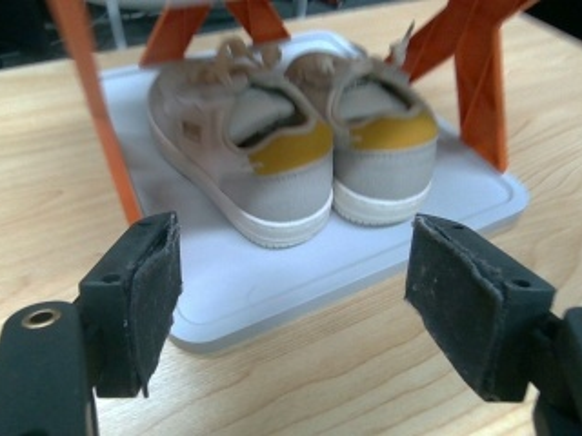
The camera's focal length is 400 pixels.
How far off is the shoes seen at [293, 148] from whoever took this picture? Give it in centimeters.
18.9 centimeters
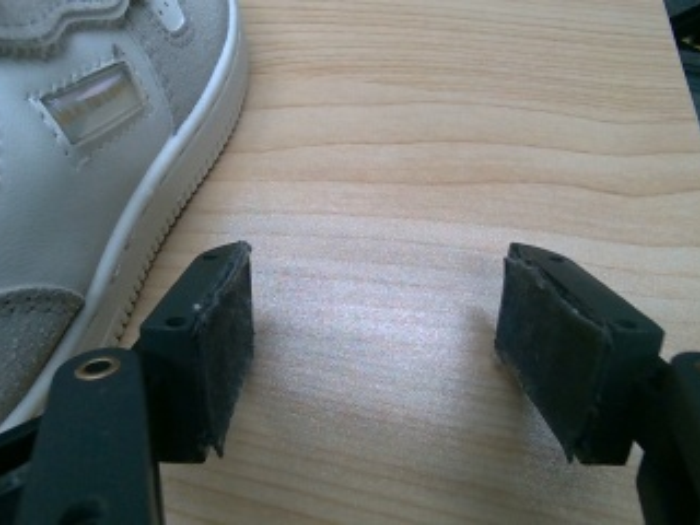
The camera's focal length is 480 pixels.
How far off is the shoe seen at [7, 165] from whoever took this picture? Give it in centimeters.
7.7 centimeters
